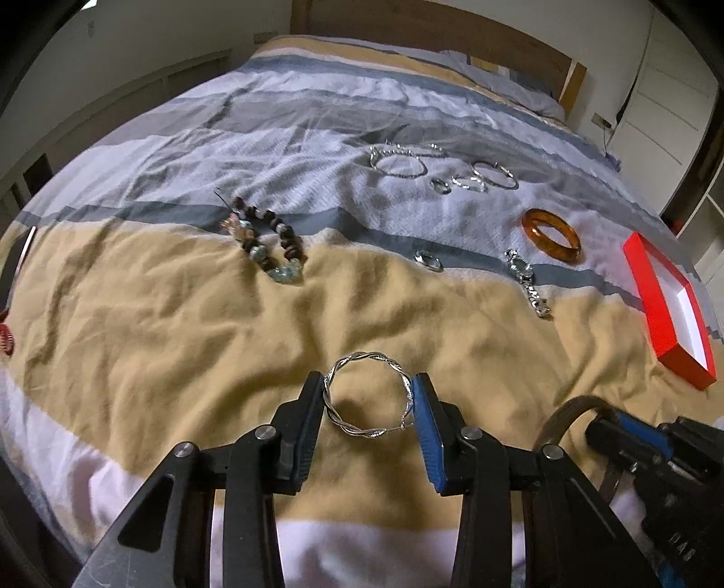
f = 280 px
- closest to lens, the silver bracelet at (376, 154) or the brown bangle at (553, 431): the brown bangle
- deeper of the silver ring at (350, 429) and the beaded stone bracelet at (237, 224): the beaded stone bracelet
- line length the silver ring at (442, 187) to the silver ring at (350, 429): 239 millimeters
